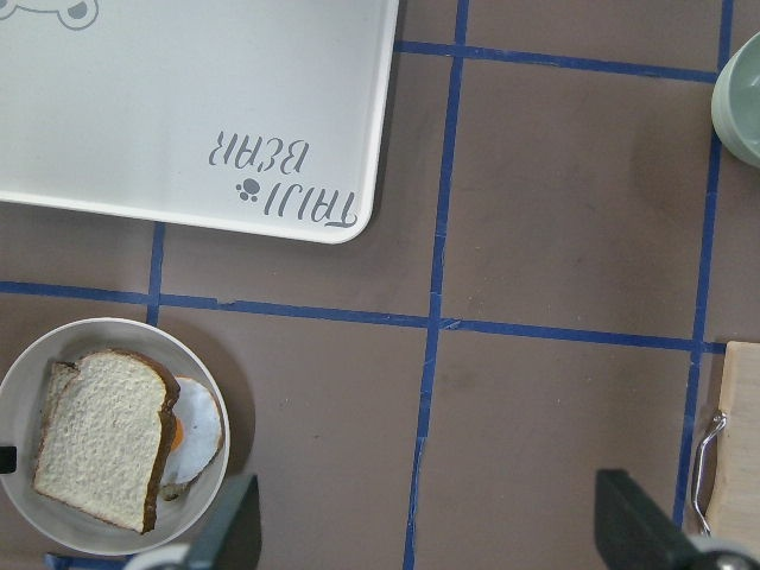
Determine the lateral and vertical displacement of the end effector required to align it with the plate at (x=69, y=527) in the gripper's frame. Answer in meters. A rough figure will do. Left by 0.28 m, down by 0.18 m
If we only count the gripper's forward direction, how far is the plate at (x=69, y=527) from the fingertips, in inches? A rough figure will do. ~11 in
